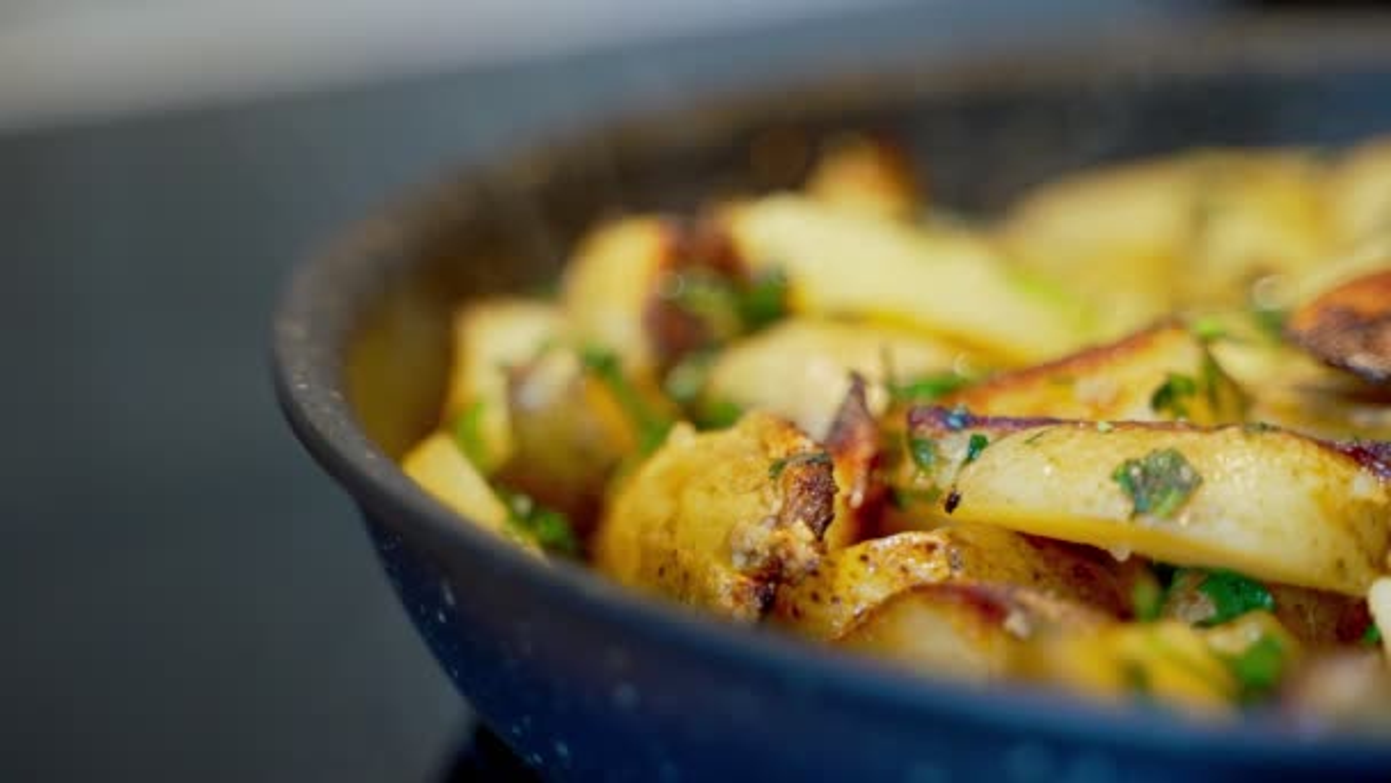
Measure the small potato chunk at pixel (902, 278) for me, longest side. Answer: Approximately 60 millimeters.
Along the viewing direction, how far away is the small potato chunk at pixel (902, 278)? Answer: Approximately 382 millimeters.
